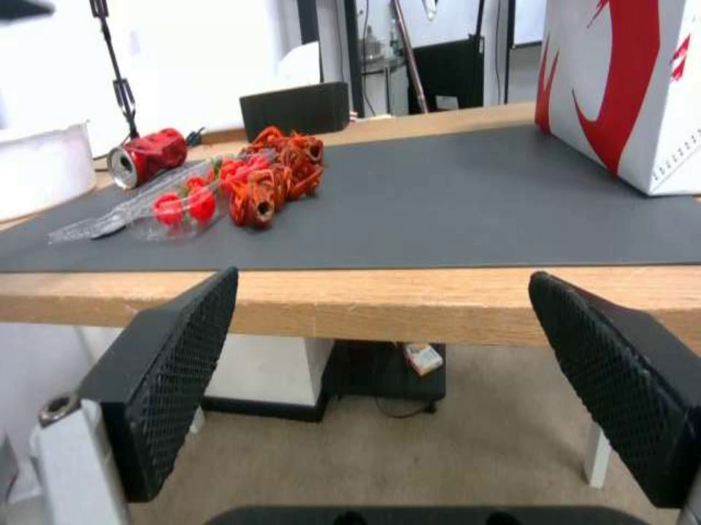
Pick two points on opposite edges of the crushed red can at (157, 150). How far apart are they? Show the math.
True size ≈ 13.7 cm
Opposite edges: (110, 174), (184, 138)
Size in the image = √((184 − 110)² + (174 − 138)²) = 82 px
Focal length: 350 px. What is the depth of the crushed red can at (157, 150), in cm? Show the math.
Distance from the camera = focal length × true size ÷ size in the image = 350 × 13.7 ÷ 82 = 58.5 cm
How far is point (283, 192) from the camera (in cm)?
37.4
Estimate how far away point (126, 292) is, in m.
0.280
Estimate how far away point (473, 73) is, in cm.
219.6
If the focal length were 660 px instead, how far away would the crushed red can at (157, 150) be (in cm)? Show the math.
Distance from the camera = focal length × true size ÷ size in the image = 660 × 13.7 ÷ 82 = 110.3 cm
